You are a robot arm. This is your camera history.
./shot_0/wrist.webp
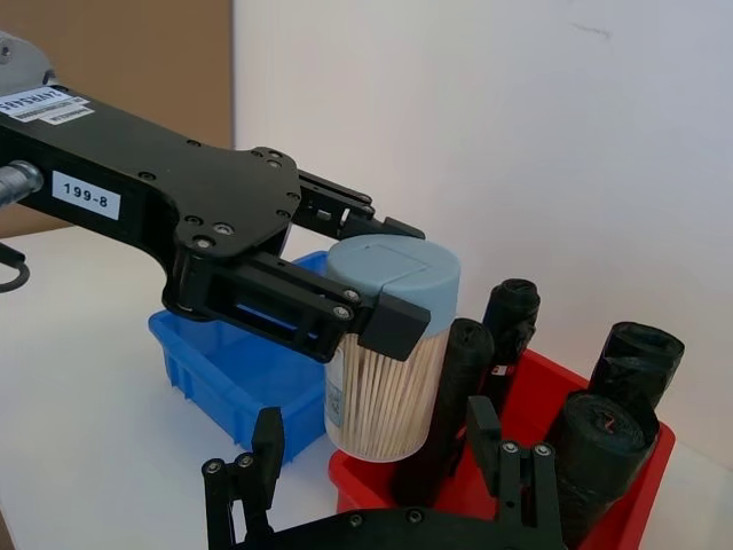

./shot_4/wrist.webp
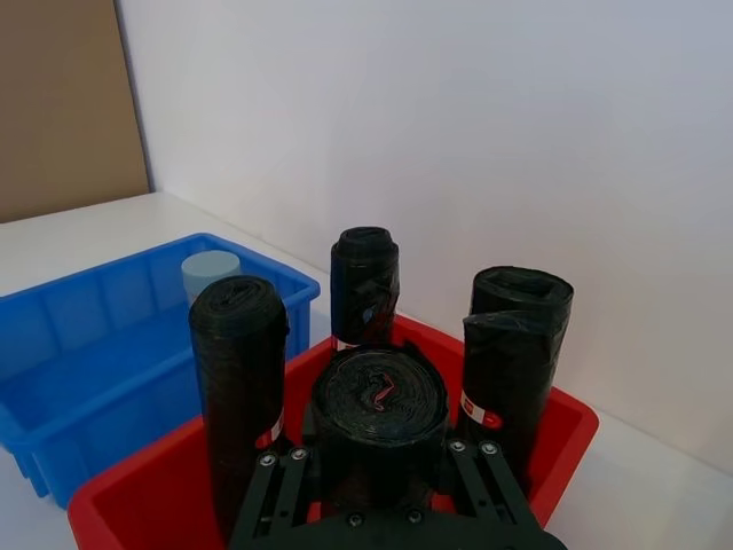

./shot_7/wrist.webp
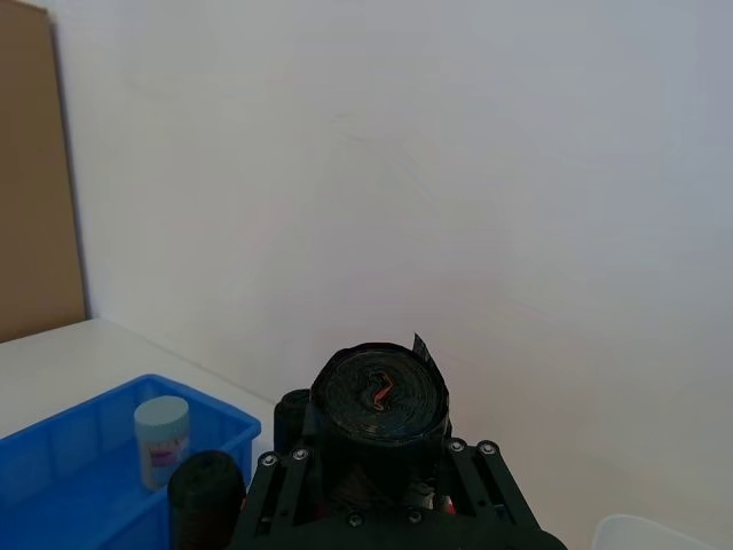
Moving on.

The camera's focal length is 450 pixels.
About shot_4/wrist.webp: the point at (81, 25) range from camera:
65 cm
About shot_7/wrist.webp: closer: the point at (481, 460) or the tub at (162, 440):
the point at (481, 460)
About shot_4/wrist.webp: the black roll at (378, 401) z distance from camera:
14 cm
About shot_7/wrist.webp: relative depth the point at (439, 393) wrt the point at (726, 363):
-18 cm
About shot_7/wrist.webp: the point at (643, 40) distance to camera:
31 cm
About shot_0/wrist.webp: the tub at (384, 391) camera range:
16 cm
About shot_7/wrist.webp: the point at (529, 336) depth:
40 cm
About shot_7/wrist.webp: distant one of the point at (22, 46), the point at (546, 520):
the point at (22, 46)
